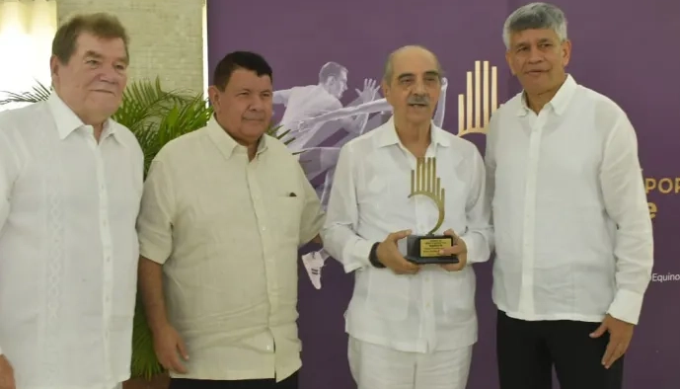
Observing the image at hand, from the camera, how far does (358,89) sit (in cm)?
342

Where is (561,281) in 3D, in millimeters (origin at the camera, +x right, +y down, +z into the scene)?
(727, 288, 2064)

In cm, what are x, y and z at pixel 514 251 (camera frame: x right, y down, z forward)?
(59, 19, 212)

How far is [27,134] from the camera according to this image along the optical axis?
1.52 metres

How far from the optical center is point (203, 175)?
1.93 m

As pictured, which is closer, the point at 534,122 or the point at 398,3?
the point at 534,122

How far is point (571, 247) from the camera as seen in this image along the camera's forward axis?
2.06 meters

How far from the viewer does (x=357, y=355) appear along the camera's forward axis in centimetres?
217

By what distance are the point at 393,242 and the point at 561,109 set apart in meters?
0.72

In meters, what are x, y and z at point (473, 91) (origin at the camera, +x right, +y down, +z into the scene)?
(0.75, -0.58, 3.52)

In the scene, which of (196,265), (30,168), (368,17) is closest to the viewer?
(30,168)

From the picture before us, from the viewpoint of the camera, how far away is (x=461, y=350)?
2.13 m

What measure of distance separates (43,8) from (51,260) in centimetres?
428

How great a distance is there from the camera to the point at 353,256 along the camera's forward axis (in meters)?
2.11

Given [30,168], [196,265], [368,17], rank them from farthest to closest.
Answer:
[368,17]
[196,265]
[30,168]

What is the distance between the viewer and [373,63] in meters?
3.42

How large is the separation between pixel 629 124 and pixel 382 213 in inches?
34.1

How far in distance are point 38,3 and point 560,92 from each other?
14.8 ft

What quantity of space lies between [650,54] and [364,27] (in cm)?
169

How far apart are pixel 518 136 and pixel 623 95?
6.06 ft

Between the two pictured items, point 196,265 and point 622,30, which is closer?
point 196,265

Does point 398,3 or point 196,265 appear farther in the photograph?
point 398,3

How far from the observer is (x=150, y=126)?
8.48 ft
